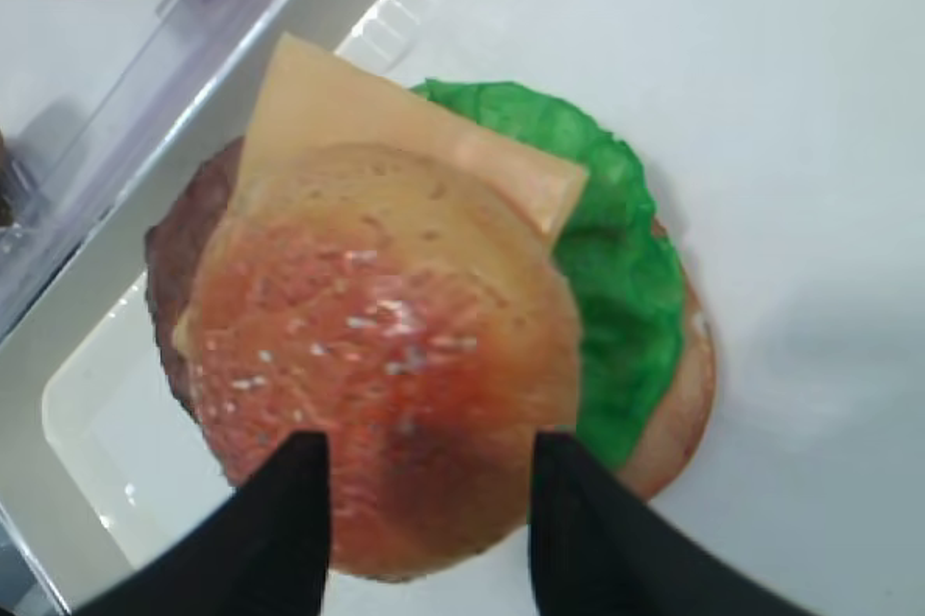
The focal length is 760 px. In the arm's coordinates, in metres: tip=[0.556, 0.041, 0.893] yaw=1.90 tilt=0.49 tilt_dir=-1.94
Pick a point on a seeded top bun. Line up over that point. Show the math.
Seeded top bun: pixel (388, 405)
Spot straight below the gripper: (440, 473)
Error right in the image ≈ -0.009 m
Error up in the image ≈ 0.011 m
Image right, in the arm's axes = (cos(yaw), sin(yaw)) = (cos(1.90), sin(1.90)) = (-0.323, 0.946)
Image up, in the arm's axes = (-sin(yaw), cos(yaw)) = (-0.946, -0.323)
Move = error right × image right + error up × image up = -0.009 × (-0.323, 0.946) + 0.011 × (-0.946, -0.323) = (-0.007, -0.012) m
Target = tip + move = (0.556, 0.041) + (-0.007, -0.012) = (0.549, 0.029) m
Distance to move = √((-0.007)² + (-0.012)²) = 0.014 m
Lined up before moving (within 0.02 m)? 0.014 < 0.02, so yes
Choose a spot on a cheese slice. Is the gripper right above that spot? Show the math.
Cheese slice: pixel (341, 108)
Spot straight below the gripper: (440, 473)
Error right in the image ≈ -0.040 m
Error up in the image ≈ 0.072 m
Image right, in the arm's axes = (cos(yaw), sin(yaw)) = (cos(1.90), sin(1.90)) = (-0.323, 0.946)
Image up, in the arm's axes = (-sin(yaw), cos(yaw)) = (-0.946, -0.323)
Move = error right × image right + error up × image up = -0.040 × (-0.323, 0.946) + 0.072 × (-0.946, -0.323) = (-0.055, -0.061) m
Target = tip + move = (0.556, 0.041) + (-0.055, -0.061) = (0.501, -0.020) m
Distance to move = √((-0.055)² + (-0.061)²) = 0.082 m
Lined up (within 0.02 m)? 0.082 ≥ 0.02, so no
